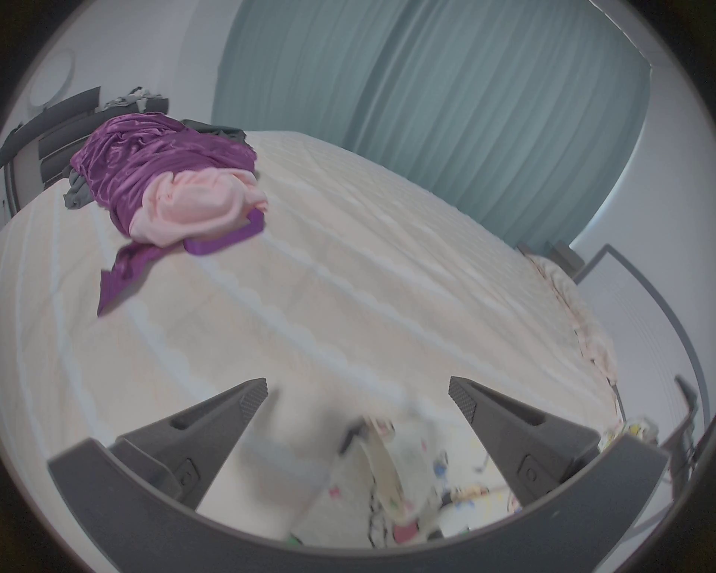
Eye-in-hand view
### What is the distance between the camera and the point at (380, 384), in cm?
Around 13.9 centimeters

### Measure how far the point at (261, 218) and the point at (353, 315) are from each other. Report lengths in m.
Around 0.162 meters

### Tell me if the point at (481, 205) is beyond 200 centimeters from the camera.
No

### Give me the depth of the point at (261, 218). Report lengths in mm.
Around 215 millimeters

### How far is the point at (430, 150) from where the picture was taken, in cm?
Around 102.0 centimeters

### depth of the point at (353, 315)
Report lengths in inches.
Around 7.1 inches

